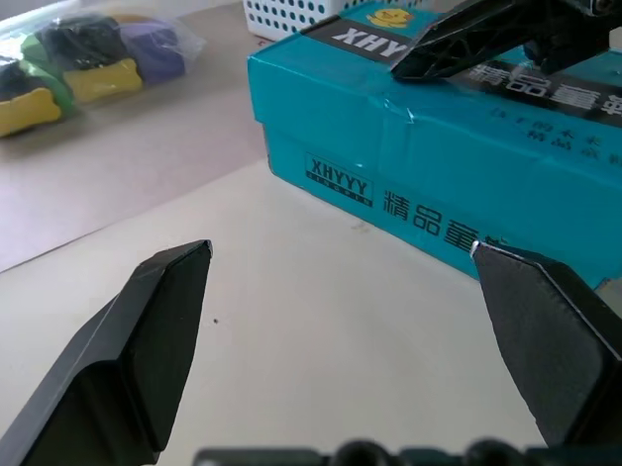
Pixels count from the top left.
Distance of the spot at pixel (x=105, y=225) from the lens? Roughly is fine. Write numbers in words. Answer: Twenty-seven centimetres
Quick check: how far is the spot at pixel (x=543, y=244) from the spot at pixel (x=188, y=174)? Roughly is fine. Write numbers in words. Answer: Twenty-five centimetres
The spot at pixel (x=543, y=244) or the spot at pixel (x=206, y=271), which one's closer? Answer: The spot at pixel (x=206, y=271)
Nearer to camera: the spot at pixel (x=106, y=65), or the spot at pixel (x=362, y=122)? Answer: The spot at pixel (x=362, y=122)
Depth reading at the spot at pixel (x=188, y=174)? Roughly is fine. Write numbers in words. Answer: Thirty-one centimetres
